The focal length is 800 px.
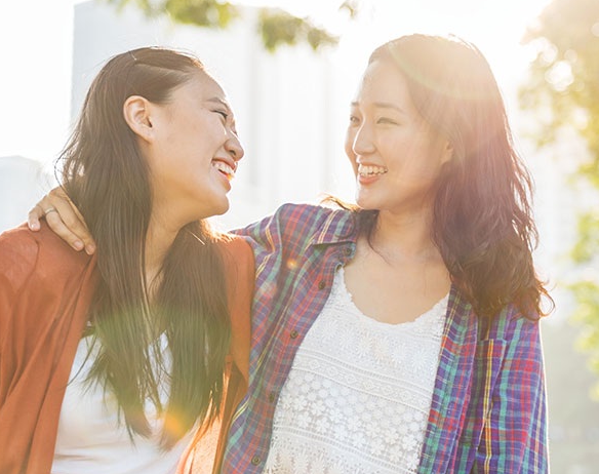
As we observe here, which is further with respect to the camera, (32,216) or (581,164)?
(581,164)

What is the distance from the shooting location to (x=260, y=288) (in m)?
2.81

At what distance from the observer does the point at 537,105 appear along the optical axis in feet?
32.6

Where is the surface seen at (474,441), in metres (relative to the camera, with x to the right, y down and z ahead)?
(0.59, 0.69, 2.70)

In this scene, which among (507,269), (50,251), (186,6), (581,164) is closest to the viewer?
(50,251)

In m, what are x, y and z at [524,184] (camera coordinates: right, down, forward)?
(0.87, -0.20, 3.06)

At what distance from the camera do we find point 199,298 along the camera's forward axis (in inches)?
104

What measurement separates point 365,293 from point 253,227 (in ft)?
1.70

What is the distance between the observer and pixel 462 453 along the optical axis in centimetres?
269

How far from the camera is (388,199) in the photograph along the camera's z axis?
2.78m

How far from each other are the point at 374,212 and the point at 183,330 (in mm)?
951

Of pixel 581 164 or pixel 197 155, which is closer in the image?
pixel 197 155

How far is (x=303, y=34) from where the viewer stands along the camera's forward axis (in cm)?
470

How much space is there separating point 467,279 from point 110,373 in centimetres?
126

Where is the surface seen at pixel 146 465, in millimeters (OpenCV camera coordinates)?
(-469, 699, 2440)

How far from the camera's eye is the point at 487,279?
275 cm

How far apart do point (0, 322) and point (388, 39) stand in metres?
1.72

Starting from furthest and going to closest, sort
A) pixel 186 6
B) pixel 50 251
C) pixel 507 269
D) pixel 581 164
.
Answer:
pixel 581 164
pixel 186 6
pixel 507 269
pixel 50 251

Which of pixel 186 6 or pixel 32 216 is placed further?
pixel 186 6

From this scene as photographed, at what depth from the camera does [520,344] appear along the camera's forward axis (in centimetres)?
271

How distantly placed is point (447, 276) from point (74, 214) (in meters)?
1.34

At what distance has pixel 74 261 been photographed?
94.9 inches

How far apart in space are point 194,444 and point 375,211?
1112mm
